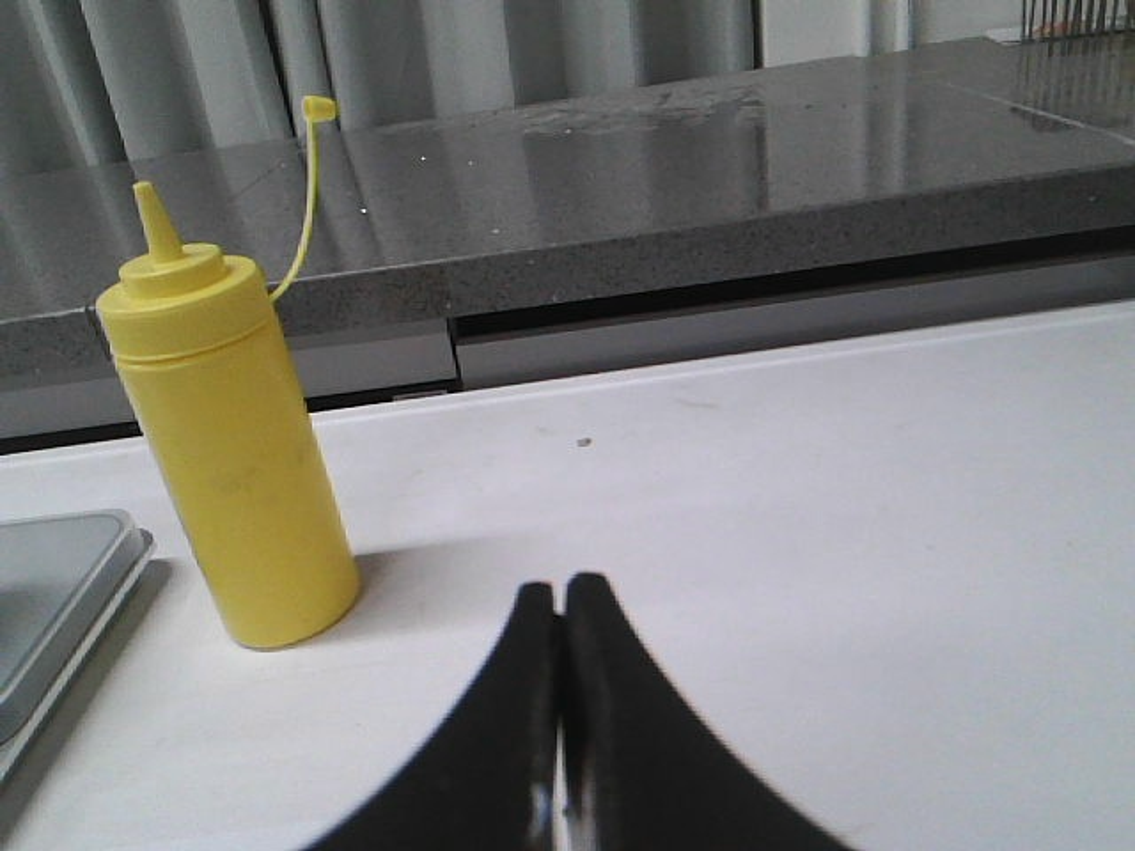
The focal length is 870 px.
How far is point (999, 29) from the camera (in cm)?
106.9
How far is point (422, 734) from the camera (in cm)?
34.3
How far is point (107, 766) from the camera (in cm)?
34.9
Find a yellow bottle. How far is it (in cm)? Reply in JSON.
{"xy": [203, 362], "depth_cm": 32.4}
